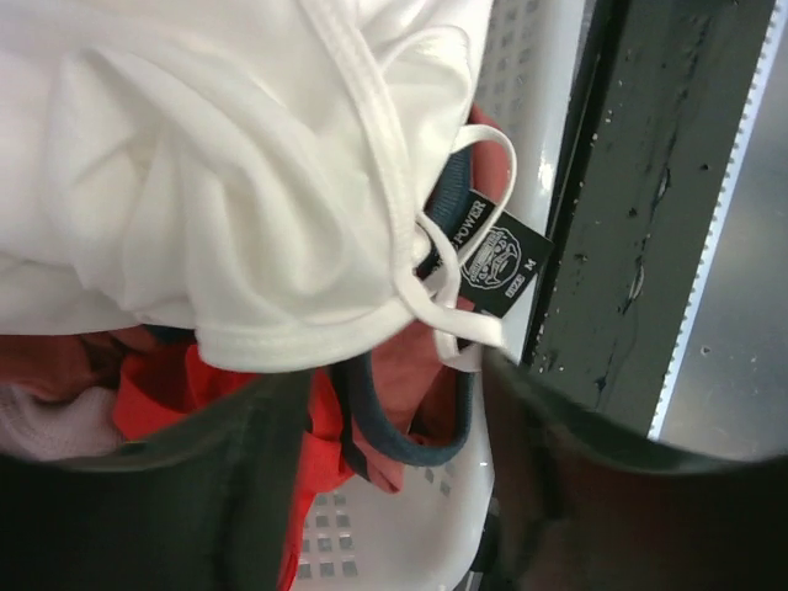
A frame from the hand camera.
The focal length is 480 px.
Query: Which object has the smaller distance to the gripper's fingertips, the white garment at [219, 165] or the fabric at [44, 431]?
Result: The white garment.
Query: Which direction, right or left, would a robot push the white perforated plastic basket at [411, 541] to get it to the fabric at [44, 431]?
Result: Left.
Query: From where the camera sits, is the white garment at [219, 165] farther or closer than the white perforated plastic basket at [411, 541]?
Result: Closer.
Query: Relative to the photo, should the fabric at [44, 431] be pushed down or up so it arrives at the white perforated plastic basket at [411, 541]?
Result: Down.
